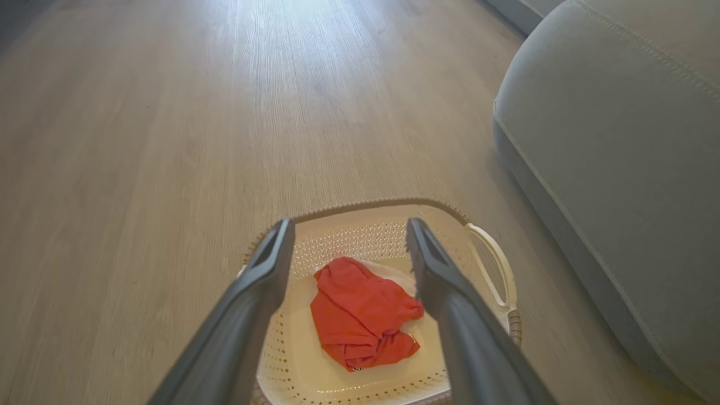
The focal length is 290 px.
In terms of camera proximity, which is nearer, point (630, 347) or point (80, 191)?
point (630, 347)

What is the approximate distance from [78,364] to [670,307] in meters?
0.787

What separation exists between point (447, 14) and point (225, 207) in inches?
44.68

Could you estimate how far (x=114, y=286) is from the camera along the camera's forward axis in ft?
1.558

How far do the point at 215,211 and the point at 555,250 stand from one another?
2.159ft

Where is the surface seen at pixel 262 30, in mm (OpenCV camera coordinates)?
(-343, -604, 981)

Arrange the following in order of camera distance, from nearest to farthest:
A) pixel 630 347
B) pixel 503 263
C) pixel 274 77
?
pixel 503 263 < pixel 630 347 < pixel 274 77

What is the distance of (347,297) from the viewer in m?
0.418

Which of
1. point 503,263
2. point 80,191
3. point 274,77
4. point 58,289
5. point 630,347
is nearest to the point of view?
point 503,263

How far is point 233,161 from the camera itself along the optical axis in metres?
0.635

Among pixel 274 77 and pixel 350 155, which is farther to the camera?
pixel 274 77

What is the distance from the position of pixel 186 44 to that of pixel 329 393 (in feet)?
3.546

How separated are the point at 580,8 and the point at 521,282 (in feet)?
1.424

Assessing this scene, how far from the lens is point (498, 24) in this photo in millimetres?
1111

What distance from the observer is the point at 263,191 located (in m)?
0.590

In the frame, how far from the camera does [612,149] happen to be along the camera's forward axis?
35.6 centimetres

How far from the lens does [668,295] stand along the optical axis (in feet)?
1.026

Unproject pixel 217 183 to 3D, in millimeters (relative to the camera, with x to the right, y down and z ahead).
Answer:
(-298, -40, 597)

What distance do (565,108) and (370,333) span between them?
42.6 centimetres

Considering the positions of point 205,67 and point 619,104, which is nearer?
point 619,104

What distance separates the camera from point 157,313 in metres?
0.453

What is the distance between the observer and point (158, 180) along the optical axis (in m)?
0.599

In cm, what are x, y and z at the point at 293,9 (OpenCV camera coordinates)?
(-26.3, -75.7, 109.1)
